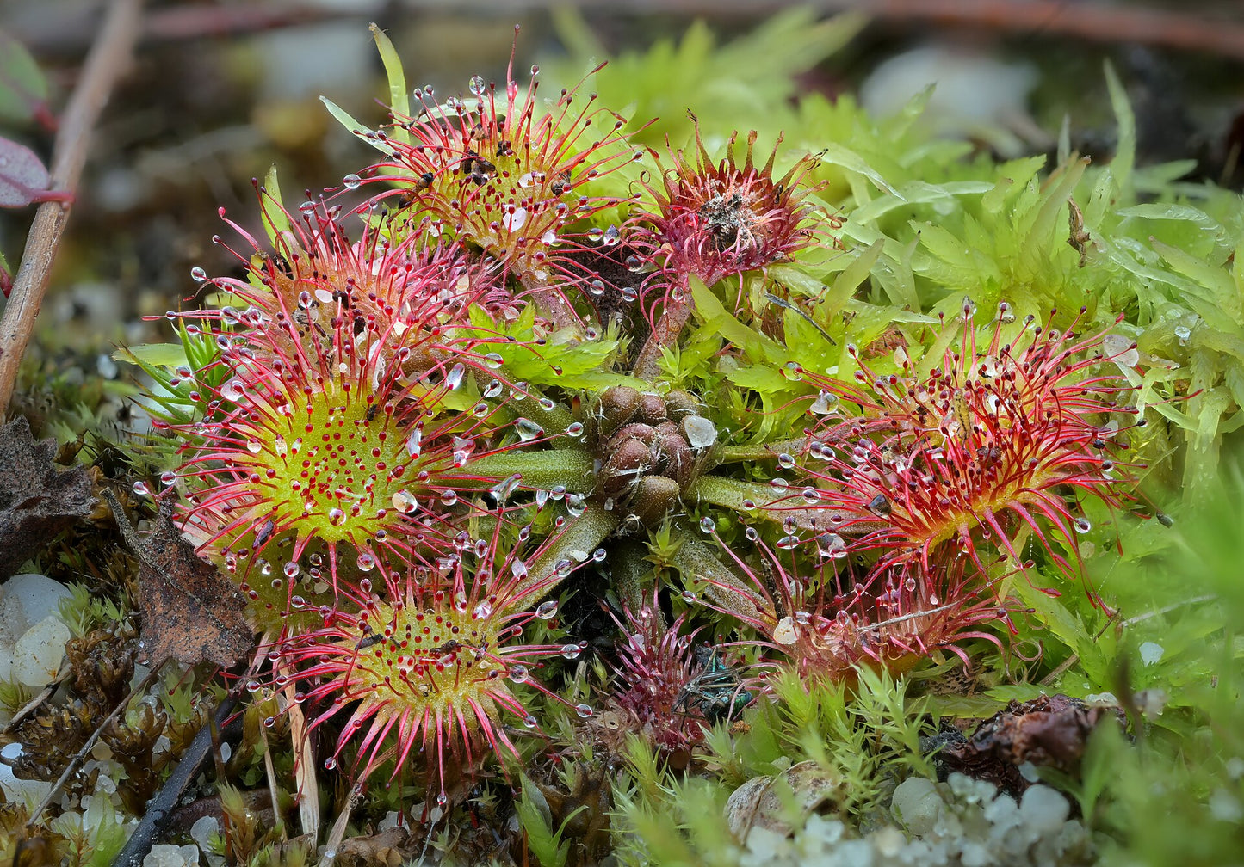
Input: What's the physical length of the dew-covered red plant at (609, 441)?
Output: around 0.04 metres
